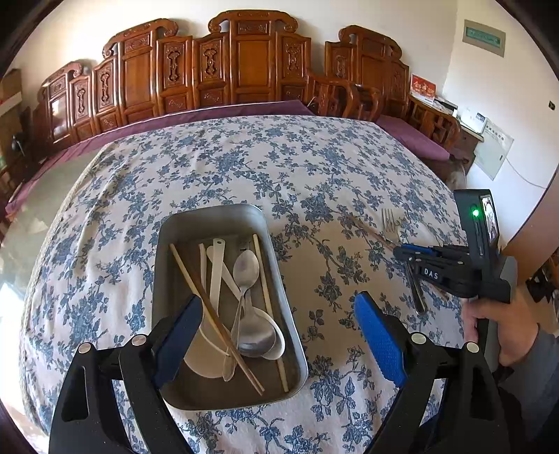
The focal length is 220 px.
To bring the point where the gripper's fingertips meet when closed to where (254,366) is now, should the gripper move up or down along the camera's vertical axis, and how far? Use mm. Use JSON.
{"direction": "down", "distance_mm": 90}

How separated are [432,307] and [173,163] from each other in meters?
0.532

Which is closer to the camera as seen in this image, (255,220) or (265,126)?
(255,220)

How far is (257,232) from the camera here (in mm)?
277

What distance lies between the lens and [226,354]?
0.164m

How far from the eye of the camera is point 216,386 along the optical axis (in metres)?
0.164

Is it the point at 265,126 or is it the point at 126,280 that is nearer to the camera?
the point at 126,280

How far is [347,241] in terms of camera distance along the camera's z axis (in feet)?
0.972

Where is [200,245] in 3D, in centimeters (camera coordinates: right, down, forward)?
(-9.9, 1.0, 25.6)

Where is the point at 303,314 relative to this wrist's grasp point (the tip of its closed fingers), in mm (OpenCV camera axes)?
(27, 49, 93)

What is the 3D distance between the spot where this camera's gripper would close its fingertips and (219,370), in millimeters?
96

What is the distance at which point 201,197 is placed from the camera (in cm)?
33.5

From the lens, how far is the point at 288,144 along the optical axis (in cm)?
47.9

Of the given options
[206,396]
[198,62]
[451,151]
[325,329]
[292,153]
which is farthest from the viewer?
[451,151]

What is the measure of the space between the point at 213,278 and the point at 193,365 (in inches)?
3.73

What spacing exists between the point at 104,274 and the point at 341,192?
0.406 meters

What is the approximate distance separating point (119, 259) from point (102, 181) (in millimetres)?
274

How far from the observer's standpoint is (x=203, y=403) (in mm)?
150

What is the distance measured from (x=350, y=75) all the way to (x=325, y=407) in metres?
1.583

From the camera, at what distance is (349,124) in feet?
2.071

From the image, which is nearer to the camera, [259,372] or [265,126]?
[259,372]

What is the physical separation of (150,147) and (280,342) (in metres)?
0.550

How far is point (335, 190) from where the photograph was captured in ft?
1.216

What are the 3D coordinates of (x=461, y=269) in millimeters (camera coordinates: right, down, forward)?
(184, 32, 157)

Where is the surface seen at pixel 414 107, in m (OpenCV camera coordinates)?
(0.986, -0.953, 1.125)

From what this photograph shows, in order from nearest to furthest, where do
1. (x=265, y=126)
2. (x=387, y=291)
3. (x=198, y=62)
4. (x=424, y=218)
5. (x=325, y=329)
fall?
1. (x=325, y=329)
2. (x=387, y=291)
3. (x=424, y=218)
4. (x=265, y=126)
5. (x=198, y=62)

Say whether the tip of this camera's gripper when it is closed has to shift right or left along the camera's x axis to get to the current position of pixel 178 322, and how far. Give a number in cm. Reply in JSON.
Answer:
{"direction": "left", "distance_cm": 4.5}
